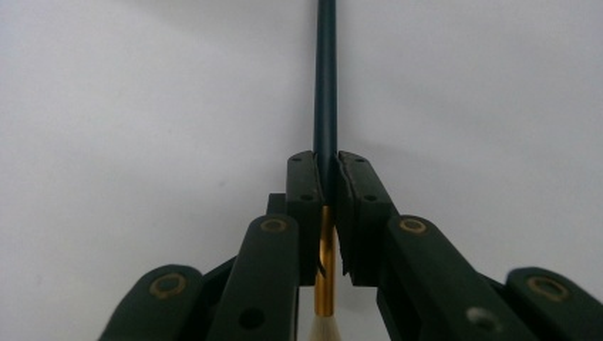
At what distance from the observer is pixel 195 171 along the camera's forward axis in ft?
0.404

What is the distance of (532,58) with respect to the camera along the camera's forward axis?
0.119 m

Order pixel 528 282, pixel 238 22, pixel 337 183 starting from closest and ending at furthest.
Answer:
pixel 528 282, pixel 337 183, pixel 238 22

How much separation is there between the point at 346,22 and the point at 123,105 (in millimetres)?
93

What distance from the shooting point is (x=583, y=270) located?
4.98 inches

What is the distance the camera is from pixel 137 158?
123 millimetres

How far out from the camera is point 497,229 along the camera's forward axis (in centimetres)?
12.5

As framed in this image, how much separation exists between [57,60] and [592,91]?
209 millimetres

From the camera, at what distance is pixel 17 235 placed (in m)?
0.126

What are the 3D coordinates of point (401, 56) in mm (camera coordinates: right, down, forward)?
(39, -44, 119)

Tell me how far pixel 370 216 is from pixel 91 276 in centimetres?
12.3

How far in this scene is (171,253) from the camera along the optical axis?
126mm

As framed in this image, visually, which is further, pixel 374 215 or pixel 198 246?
pixel 198 246

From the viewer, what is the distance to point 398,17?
0.386 ft

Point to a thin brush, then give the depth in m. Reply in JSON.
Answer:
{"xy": [326, 85], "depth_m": 0.097}

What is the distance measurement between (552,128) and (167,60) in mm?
154

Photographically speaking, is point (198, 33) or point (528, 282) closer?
point (528, 282)

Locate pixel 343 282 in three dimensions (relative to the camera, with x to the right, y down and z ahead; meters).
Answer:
(0.017, 0.045, 0.125)
